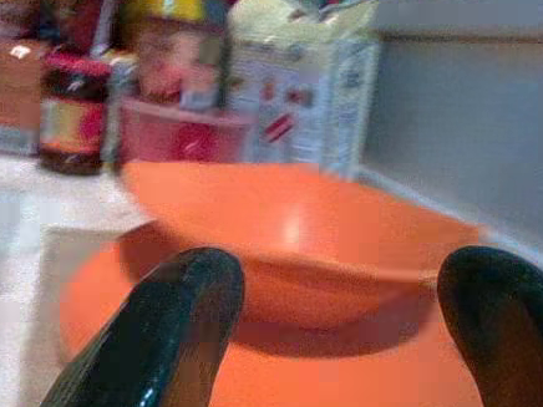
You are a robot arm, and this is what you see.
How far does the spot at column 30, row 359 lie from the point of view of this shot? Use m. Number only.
0.216
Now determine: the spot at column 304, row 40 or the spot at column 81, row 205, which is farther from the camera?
spot at column 304, row 40
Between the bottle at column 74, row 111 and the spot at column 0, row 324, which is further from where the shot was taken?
bottle at column 74, row 111
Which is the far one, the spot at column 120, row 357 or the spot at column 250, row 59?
spot at column 250, row 59
